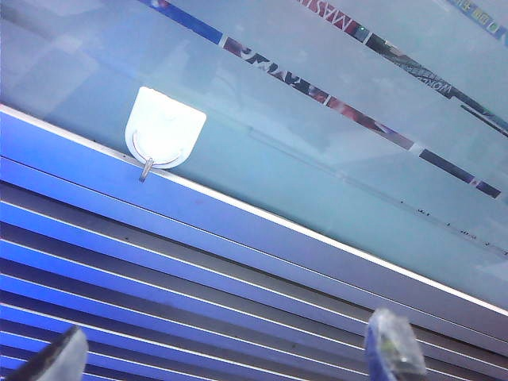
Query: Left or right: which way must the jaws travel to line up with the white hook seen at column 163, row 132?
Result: Easy: left.
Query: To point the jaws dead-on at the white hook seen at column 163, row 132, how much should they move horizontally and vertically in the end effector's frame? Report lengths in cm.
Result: Go 7.9cm left and 4.1cm down.
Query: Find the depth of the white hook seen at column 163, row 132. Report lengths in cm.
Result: The white hook seen at column 163, row 132 sits about 31.6cm away.
